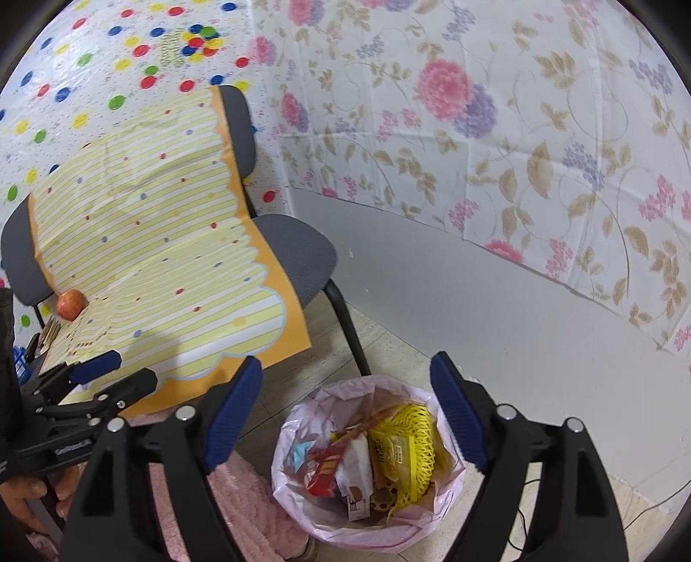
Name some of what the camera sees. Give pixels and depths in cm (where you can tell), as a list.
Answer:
- thin cable [648, 509]
- pink bag [298, 514]: 25.2 cm
- grey chair [293, 250]: 37.3 cm

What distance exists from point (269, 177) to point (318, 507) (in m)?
0.923

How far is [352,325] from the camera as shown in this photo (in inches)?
15.39

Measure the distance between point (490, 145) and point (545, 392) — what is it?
51.3cm

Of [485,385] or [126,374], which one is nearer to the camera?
[126,374]

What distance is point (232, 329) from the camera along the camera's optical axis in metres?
0.281

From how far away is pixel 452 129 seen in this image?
1.160 feet

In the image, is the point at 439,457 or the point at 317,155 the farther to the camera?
the point at 317,155

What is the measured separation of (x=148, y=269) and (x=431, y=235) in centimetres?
59.9

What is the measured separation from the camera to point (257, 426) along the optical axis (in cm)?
65.1

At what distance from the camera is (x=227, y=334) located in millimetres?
277

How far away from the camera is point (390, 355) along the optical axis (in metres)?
0.787

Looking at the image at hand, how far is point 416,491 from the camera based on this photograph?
0.971 feet

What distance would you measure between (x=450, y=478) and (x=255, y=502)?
0.267m

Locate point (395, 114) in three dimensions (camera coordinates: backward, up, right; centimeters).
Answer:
(-42.0, 33.7, 9.6)

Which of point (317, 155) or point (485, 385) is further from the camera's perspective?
point (317, 155)

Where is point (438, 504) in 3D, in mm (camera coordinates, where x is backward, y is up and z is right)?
(-243, -270, 119)

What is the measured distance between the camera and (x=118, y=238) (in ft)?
1.411
